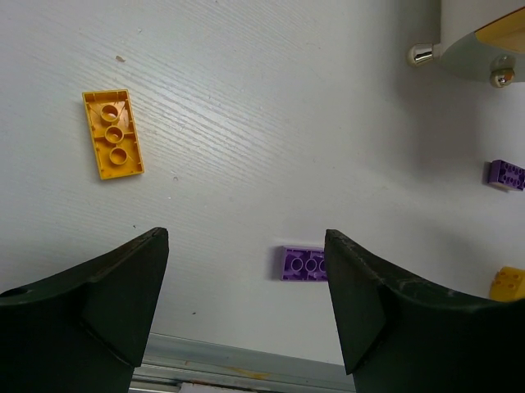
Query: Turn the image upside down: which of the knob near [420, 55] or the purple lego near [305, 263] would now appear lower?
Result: The knob.
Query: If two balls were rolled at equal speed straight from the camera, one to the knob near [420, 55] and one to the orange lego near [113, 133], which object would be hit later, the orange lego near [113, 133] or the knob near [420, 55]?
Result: The knob.
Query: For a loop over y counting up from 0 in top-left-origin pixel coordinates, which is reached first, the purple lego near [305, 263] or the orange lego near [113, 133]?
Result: The orange lego.
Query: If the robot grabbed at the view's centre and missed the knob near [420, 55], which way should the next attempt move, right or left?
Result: Right.
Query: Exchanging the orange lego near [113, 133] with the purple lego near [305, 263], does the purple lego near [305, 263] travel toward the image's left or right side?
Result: Left.
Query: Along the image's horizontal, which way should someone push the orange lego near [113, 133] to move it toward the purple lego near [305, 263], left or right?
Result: Right.
